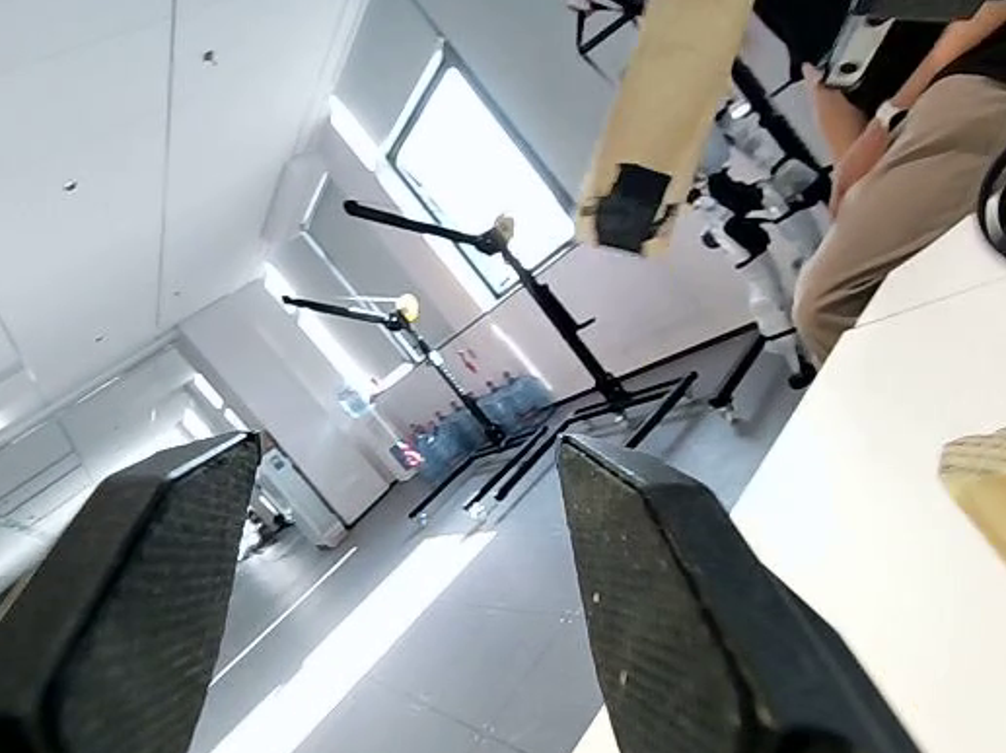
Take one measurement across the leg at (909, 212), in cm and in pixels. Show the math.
Real size ~ 12.0 cm
Opposite edges: (865, 178), (939, 235)
Apparent size = sqrt((939 - 865)**2 + (235 - 178)**2) = 93 px
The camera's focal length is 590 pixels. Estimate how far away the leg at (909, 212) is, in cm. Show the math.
Depth = focal length * real size / apparent size = 590 * 12.0 / 93 = 76.1 cm
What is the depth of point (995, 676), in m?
0.32
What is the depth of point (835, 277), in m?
0.83
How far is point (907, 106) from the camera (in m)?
0.84
